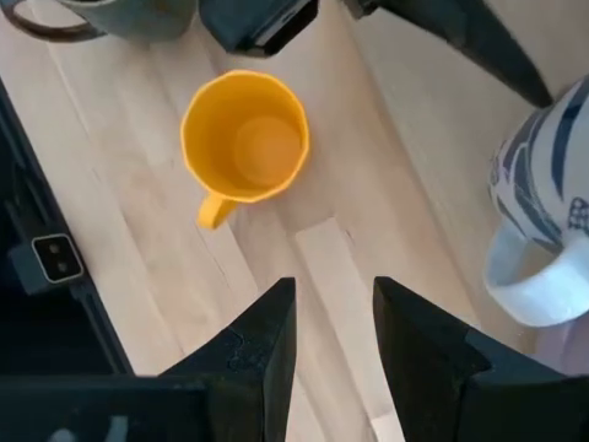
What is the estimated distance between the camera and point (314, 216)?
36.4 centimetres

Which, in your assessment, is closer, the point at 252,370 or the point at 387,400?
the point at 252,370

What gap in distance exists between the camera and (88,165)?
1.267 feet

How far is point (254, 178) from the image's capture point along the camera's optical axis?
36.0 cm

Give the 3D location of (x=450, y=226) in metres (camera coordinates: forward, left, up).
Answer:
(0.351, -0.138, -0.005)

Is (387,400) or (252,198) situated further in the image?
(387,400)

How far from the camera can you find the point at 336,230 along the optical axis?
362mm

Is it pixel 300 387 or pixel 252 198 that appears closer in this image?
pixel 252 198

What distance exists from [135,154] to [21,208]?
4.36 inches

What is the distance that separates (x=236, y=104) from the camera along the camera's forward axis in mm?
317

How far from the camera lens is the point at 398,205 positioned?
0.355m

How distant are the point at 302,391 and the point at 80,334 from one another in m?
0.224

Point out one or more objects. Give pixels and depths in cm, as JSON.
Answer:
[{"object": "orange mug", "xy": [246, 135], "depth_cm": 36.0}]

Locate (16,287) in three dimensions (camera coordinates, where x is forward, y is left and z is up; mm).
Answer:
(405, 279, -67)

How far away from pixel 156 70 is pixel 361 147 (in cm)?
20.3

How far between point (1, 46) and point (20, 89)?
4.6cm

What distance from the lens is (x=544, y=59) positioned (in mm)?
335

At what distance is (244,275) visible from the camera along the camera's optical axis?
1.225ft
